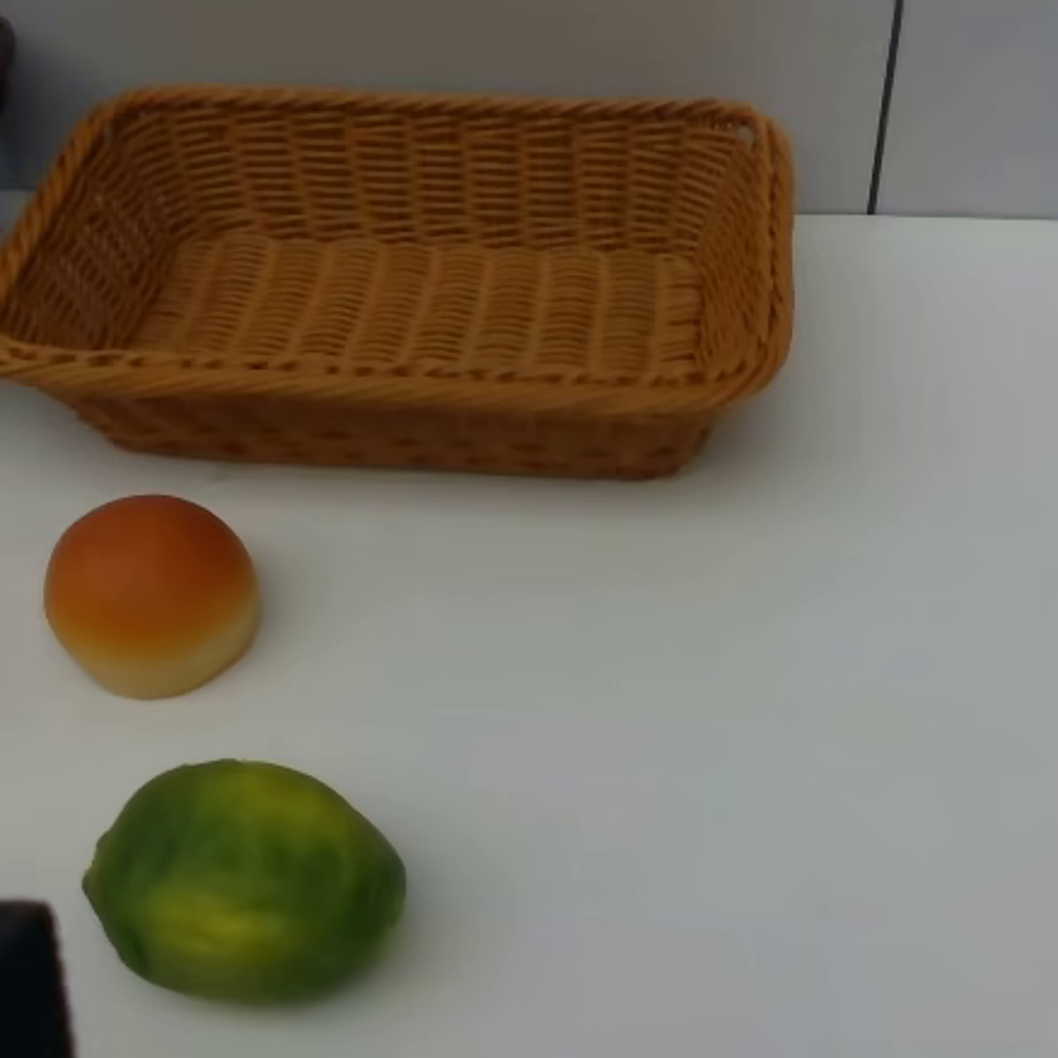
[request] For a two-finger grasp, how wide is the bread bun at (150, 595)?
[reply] ~6.8 centimeters.
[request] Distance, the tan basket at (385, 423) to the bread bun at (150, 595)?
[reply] ~11.0 centimeters.
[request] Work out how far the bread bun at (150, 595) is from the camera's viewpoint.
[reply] ~46.1 centimeters.
